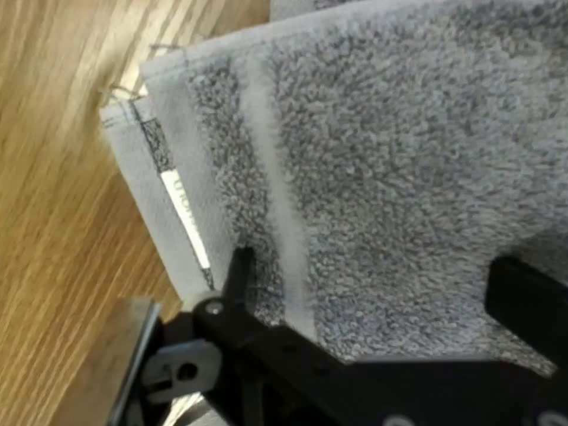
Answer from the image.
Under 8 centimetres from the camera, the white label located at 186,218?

nope

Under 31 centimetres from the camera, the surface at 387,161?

yep

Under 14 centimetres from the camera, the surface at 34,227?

nope

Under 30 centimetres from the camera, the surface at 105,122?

yep

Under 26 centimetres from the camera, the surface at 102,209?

yep

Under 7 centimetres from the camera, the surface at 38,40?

nope

